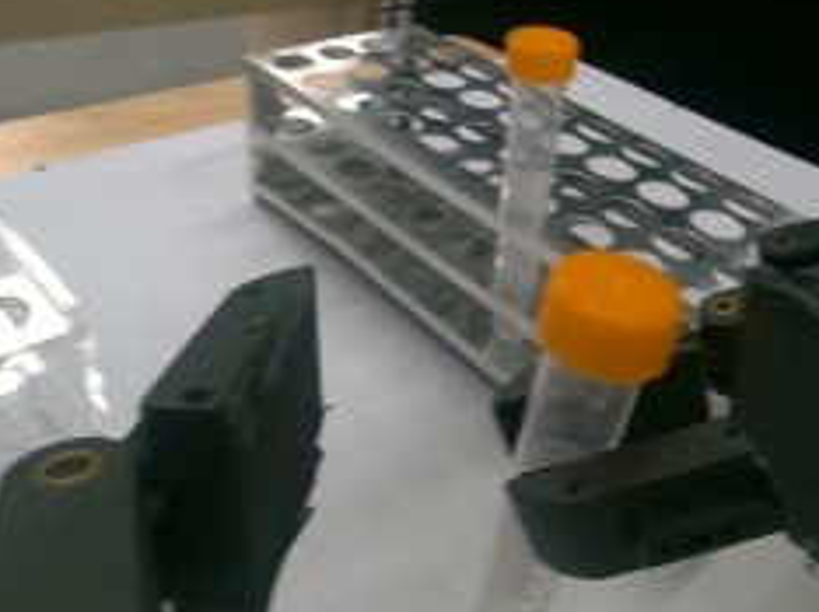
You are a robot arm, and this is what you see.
The estimated width of the orange cap at (614,302) is 0.020 m.
